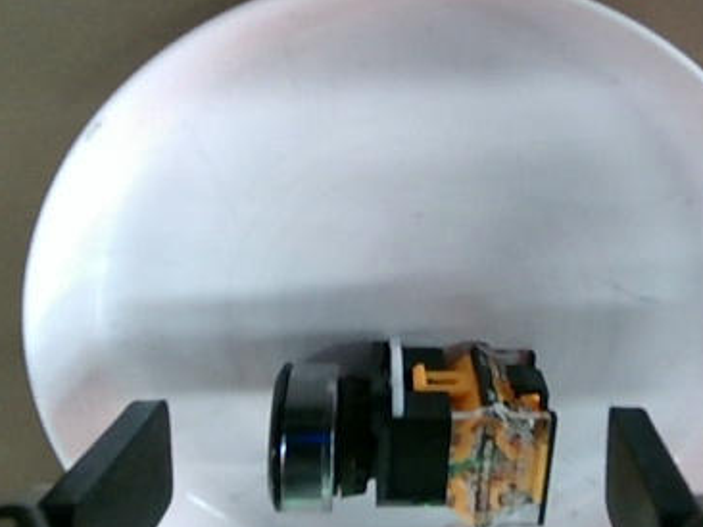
In the image from the wrist camera, what shift lines the gripper up on the orange switch at column 412, row 454? Tell me briefly.
Answer:
Move 0.003 metres right and 0.010 metres down.
In the image from the wrist camera, what shift lines the gripper up on the pink plate at column 404, row 129? Tell me briefly.
Answer:
Move 0.002 metres right and 0.063 metres up.
The pink plate at column 404, row 129: how far in front of the fingers, along the direction the hand points? Tell me briefly.
Answer:
Approximately 0.020 metres.
